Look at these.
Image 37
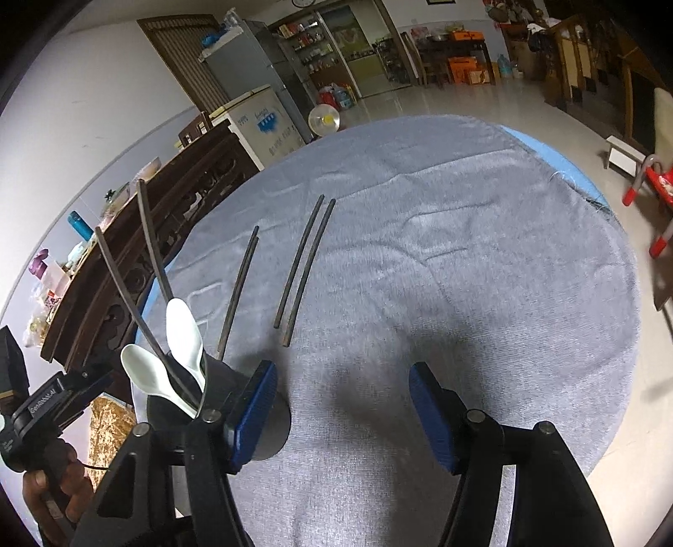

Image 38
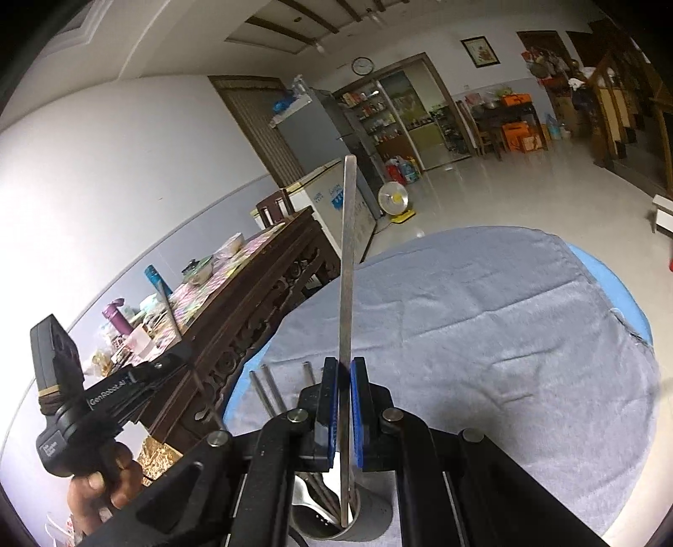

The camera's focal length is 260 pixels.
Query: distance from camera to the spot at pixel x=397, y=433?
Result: It's roughly 3 inches from the lens.
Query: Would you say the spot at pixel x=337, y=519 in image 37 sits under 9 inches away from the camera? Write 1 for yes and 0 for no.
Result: 1
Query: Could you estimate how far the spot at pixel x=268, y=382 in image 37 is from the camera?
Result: It's roughly 4 inches from the lens.
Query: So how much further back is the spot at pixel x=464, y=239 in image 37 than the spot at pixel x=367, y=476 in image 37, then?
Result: by 3 inches
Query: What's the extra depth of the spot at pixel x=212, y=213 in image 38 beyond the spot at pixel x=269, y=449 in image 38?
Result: 67 inches farther.
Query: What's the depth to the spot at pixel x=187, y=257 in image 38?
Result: Looks like 60 inches.
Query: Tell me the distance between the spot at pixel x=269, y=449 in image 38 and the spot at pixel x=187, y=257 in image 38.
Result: Around 71 inches.
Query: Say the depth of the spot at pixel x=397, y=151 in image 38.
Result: 151 inches.
